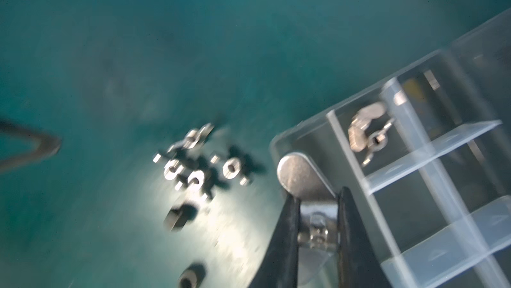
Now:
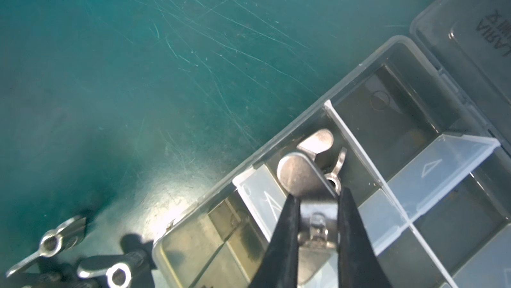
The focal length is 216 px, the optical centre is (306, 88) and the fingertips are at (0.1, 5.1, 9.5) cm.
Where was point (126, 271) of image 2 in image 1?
[236, 165]
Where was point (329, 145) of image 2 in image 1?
[382, 111]
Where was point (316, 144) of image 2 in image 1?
[374, 109]
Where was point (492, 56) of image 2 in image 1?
[504, 74]
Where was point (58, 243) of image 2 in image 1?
[195, 141]
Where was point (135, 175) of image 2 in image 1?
[243, 109]
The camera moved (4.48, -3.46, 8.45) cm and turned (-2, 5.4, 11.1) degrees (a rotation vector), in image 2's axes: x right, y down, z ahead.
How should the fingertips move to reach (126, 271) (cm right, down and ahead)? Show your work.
In image 1: (236, 165)
Lens distortion: small
Corrected for the turn = (236, 165) rotated by (2, -5.4, -11.1) degrees = (230, 173)
Parallax in x = 230 - 126 = 104 px
Pixels from centre = 230 - 306 = -76 px
Depth = (focal length * move right - pixels from centre * move ahead) / parallax = (216 * 4.48 - (-76) * 8.45) / 104 = (967.68 - (-642.2)) / 104 = 1609.88 / 104 = 15.5 cm
Right of the camera: about -12.9 cm
Down from the camera: about 12.3 cm
From the fingertips = (right, down, depth) - fingertips = (-12.9, 12.3, 15.5) - (0.1, 5.1, 9.5) = (-13.0, 7.2, 6.0) cm
Would the fingertips close on that exact spot? no
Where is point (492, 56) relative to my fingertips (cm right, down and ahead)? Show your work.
In image 1: (504, 74)
Lens distortion: small
Corrected for the turn = (504, 74) rotated by (2, -5.4, -11.1) degrees = (464, 34)
Parallax in x = 464 - 492 = -28 px
Pixels from centre = 464 - 306 = 158 px
Depth = (focal length * move right - pixels from centre * move ahead) / parallax = (216 * 4.48 - 158 * 8.45) / (-28) = (967.68 - 1335.1) / (-28) = -367.42 / (-28) = 13.1 cm
Right of the camera: about 11.3 cm
Down from the camera: about -1.8 cm
From the fingertips = (right, down, depth) - fingertips = (11.3, -1.8, 13.1) - (0.1, 5.1, 9.5) = (11.2, -6.9, 3.6) cm
Would the fingertips close on that exact spot? no
